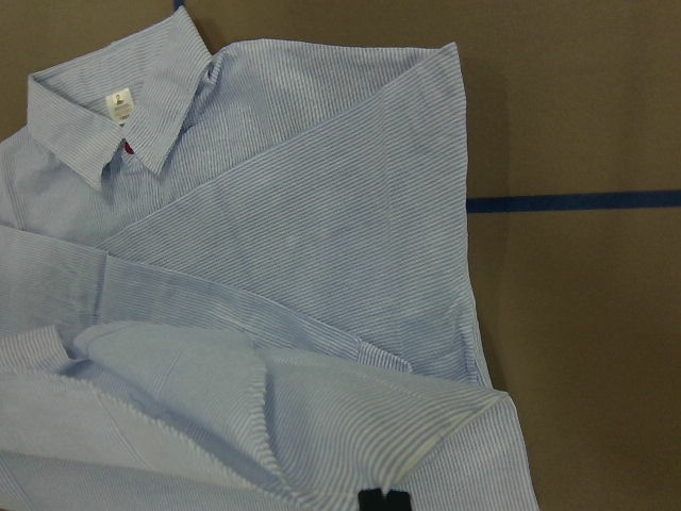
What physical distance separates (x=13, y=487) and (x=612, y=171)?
1.227ft

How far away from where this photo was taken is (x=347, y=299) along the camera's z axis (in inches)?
13.66

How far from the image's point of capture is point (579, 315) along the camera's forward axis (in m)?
0.306

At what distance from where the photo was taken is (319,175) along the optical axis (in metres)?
0.341

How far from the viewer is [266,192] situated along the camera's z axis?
35.8 centimetres

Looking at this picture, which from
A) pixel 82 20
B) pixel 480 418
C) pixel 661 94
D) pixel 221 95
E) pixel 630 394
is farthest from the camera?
pixel 82 20

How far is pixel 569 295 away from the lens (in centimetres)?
30.6

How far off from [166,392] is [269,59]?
23.0cm

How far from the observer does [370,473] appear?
0.177 m

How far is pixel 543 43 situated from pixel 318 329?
23.7cm

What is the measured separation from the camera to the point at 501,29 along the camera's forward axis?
29.7 cm

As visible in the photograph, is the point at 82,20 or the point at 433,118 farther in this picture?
the point at 82,20

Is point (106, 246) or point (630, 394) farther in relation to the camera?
point (106, 246)

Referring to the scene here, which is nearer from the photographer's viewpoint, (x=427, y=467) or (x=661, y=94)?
(x=427, y=467)

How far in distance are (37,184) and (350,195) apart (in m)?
0.292

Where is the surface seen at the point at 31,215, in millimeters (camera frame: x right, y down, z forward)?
(-279, -35, 441)

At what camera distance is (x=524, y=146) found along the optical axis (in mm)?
303

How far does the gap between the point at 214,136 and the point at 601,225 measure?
27.3 cm

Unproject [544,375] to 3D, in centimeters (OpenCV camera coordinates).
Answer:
(13.1, 7.8, 31.8)

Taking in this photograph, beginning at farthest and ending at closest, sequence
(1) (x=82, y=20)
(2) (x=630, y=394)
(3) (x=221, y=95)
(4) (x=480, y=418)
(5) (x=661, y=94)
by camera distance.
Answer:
1. (1) (x=82, y=20)
2. (3) (x=221, y=95)
3. (2) (x=630, y=394)
4. (5) (x=661, y=94)
5. (4) (x=480, y=418)

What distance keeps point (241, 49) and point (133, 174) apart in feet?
0.438

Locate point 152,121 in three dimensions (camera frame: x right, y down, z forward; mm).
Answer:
(-147, -103, 383)

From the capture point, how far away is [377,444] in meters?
0.187
